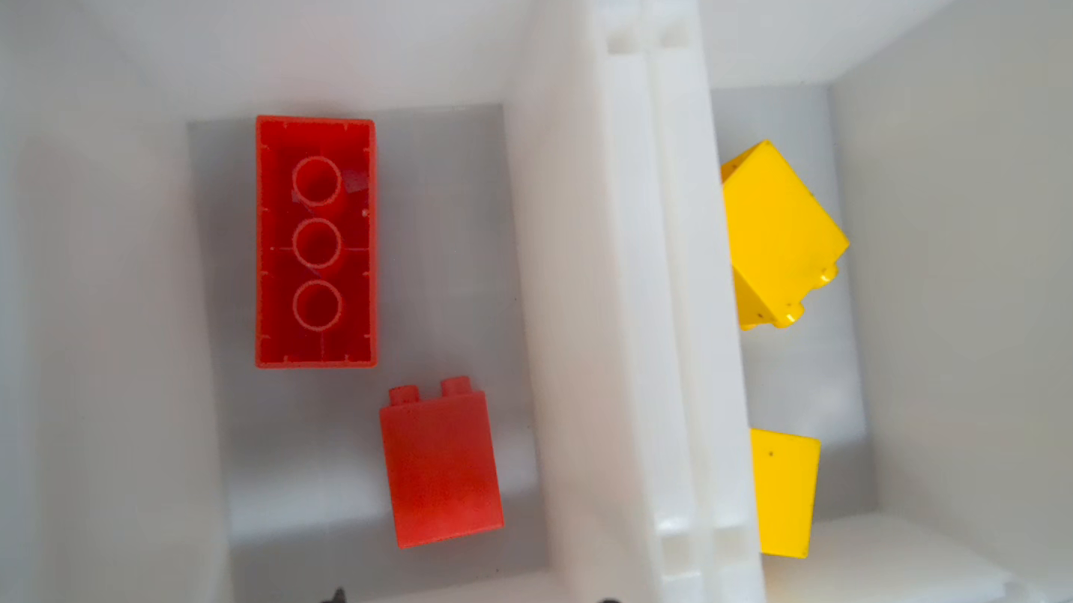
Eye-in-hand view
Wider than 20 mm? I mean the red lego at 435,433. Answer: yep
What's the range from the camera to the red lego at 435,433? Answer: approximately 5.8 in
